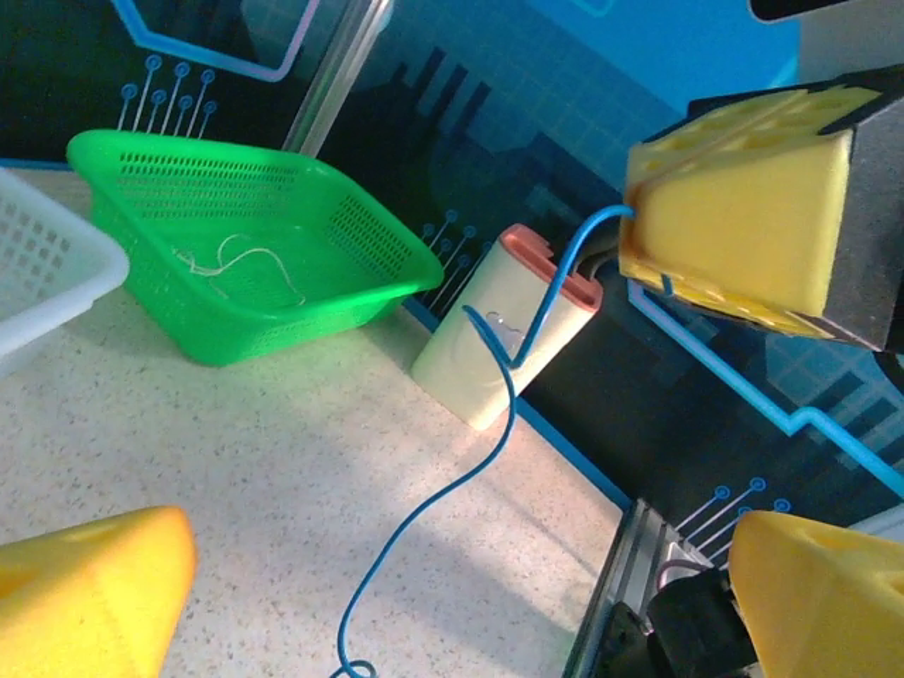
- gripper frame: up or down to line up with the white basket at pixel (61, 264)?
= down
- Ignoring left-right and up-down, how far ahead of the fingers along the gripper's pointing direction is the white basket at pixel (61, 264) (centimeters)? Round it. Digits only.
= 29
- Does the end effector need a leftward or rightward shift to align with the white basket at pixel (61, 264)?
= left
